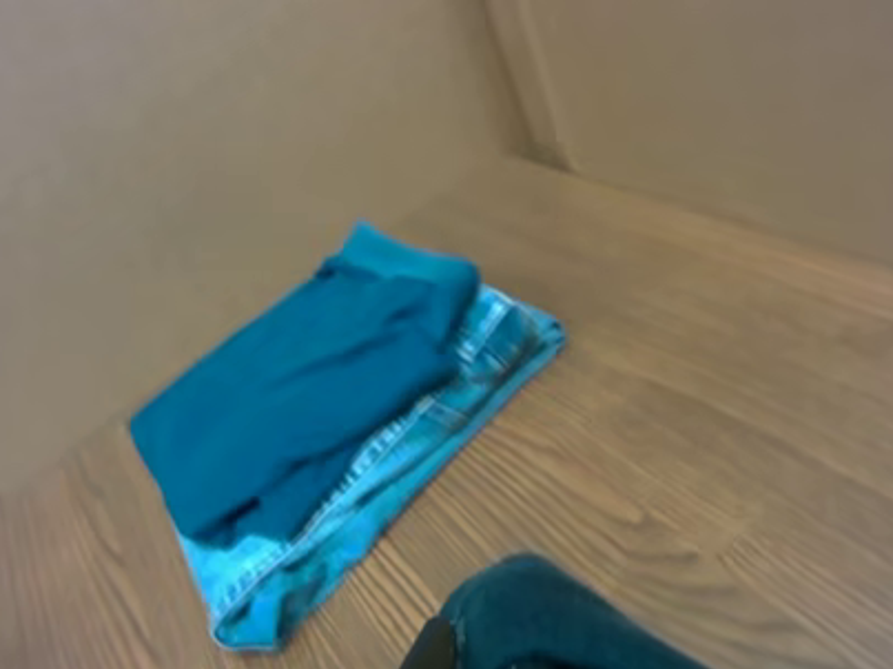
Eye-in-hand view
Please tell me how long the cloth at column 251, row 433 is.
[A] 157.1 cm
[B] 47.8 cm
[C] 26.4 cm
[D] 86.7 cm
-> C
